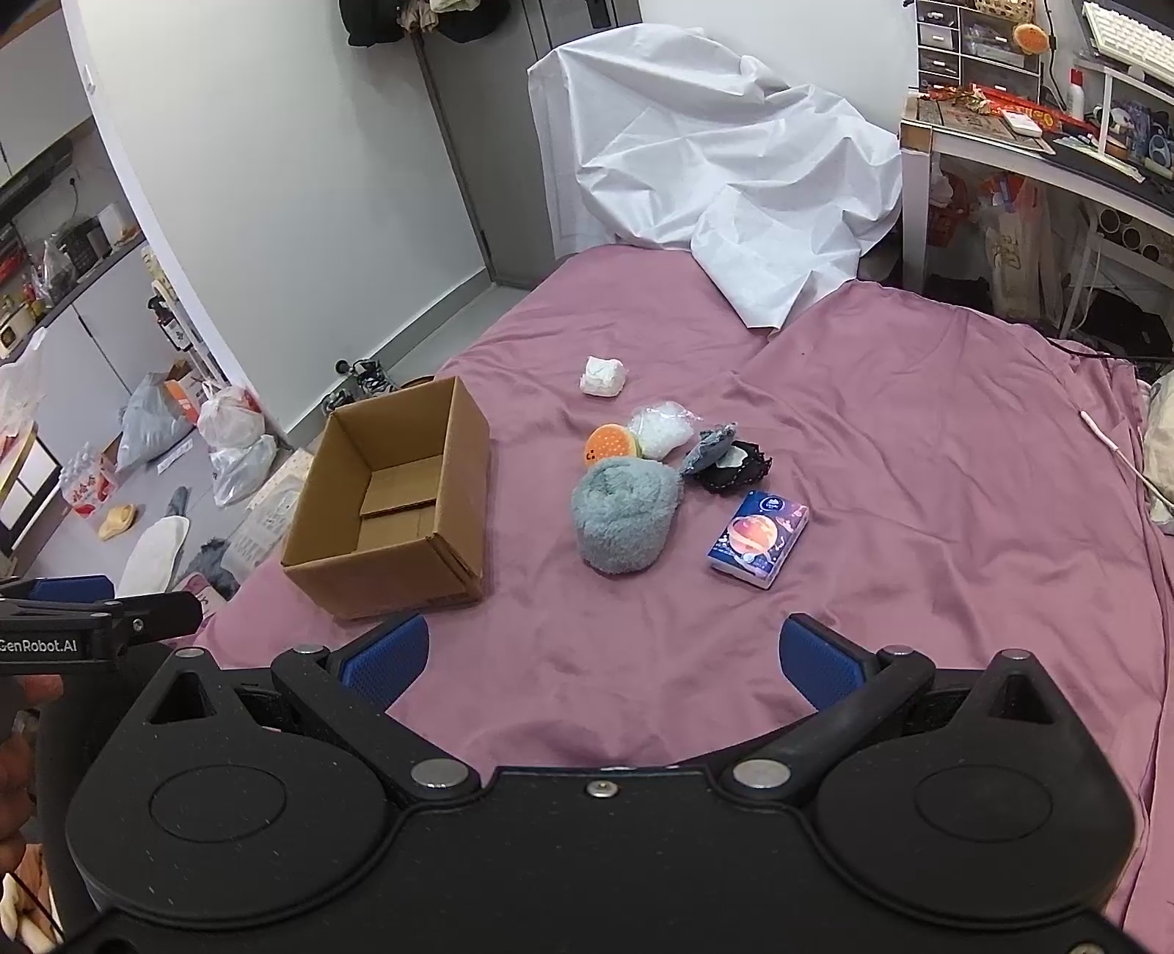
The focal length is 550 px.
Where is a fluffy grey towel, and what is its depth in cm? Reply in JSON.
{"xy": [625, 501], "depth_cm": 39.5}
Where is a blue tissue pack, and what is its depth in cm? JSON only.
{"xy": [760, 534], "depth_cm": 39.4}
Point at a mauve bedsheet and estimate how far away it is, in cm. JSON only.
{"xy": [976, 525], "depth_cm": 37.5}
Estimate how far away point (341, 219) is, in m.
1.297
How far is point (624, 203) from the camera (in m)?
0.777
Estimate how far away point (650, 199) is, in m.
0.779
